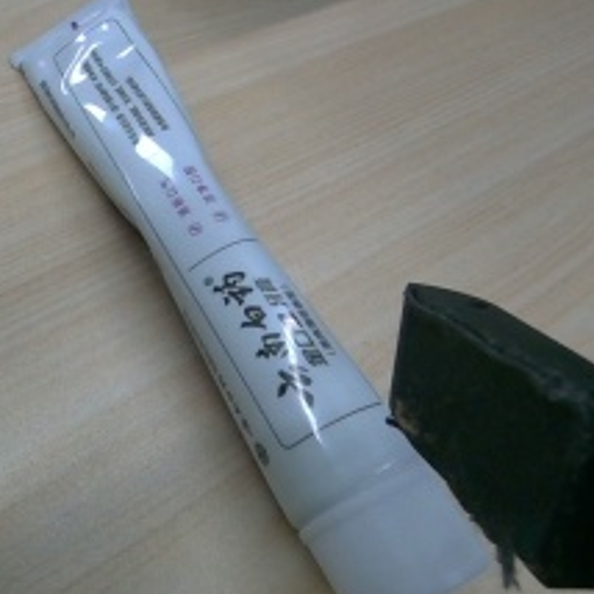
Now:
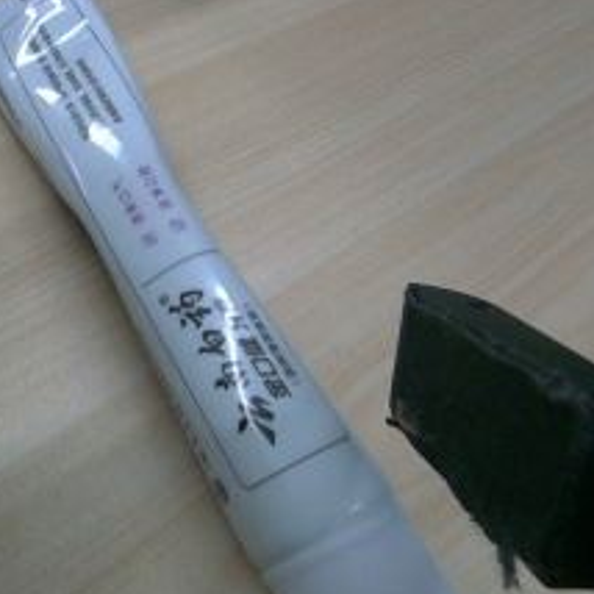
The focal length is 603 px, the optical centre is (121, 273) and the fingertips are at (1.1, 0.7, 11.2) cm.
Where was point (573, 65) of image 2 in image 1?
[592, 93]
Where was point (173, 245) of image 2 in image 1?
[216, 234]
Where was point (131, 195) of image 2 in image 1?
[178, 191]
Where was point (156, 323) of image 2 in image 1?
[201, 301]
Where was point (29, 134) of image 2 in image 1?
[81, 143]
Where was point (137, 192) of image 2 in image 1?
[183, 189]
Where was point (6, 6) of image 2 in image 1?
[60, 35]
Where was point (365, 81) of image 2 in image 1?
[392, 105]
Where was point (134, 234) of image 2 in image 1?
[181, 225]
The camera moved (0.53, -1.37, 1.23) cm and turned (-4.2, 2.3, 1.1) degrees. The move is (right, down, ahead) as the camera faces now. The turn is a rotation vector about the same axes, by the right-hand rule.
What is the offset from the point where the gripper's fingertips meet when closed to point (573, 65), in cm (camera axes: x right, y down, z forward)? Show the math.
In image 1: (592, 93)
Lens distortion: small
With the camera's turn undone = (592, 93) rotated by (4.2, -2.3, -1.1) degrees = (561, 41)
Parallax in y = 41 - 65 = -24 px
Pixels from centre = 41 - 273 = -232 px
Depth = (focal length × move down - pixels from centre × move ahead) / parallax = (603 × (-1.37) - (-232) × 1.23) / (-24) = (-826.11 - (-285.36)) / (-24) = -540.75 / (-24) = 22.5 cm
Right of the camera ≈ 17.1 cm
Down from the camera ≈ -7.9 cm
From the fingertips = (right, down, depth) - fingertips = (17.1, -7.9, 22.5) - (1.1, 0.7, 11.2) = (16.0, -8.6, 11.3) cm
Between the fingers? no
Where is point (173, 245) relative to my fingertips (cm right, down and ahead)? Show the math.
In image 1: (216, 234)
Lens distortion: small
With the camera's turn undone = (216, 234) rotated by (4.2, -2.3, -1.1) degrees = (191, 188)
Parallax in y = 188 - 245 = -57 px
Pixels from centre = 188 - 273 = -85 px
Depth = (focal length × move down - pixels from centre × move ahead) / parallax = (603 × (-1.37) - (-85) × 1.23) / (-57) = (-826.11 - (-104.55)) / (-57) = -721.56 / (-57) = 12.7 cm
Right of the camera = (x - centre x) × depth / focal length = (173 - 121) × 12.7 / 603 = 1.1 cm
Down from the camera = (y - centre y) × depth / focal length = (245 - 273) × 12.7 / 603 = -0.6 cm
From the fingertips = (right, down, depth) - fingertips = (1.1, -0.6, 12.7) - (1.1, 0.7, 11.2) = (0.0, -1.3, 1.5) cm
Between the fingers? no
